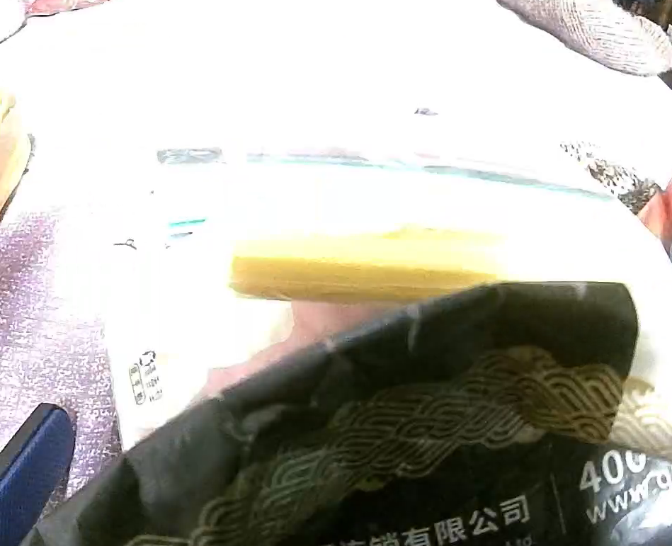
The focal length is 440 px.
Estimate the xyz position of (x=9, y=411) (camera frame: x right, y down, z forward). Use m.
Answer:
(-0.082, 0.036, 0.086)

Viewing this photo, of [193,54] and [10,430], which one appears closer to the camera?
[10,430]

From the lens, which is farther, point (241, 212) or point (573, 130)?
point (573, 130)

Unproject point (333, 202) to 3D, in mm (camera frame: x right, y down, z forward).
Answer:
(-1, -23, 145)

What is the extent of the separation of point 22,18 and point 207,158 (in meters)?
0.28

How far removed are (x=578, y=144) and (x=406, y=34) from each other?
13.0 cm

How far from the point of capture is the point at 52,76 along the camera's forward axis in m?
0.19

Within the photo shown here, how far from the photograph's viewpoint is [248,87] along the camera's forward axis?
7.35 inches

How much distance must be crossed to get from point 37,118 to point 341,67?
153 mm

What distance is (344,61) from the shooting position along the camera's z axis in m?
0.22

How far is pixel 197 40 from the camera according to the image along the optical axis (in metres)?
0.22

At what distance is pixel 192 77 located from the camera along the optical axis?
0.19 m

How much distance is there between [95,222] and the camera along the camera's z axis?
127 millimetres

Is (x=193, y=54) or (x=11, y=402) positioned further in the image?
(x=193, y=54)

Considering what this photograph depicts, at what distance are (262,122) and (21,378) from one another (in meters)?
0.13

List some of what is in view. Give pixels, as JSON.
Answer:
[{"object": "black foil bag", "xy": [354, 507]}]

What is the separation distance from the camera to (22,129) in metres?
0.14

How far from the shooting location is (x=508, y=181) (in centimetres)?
17.1
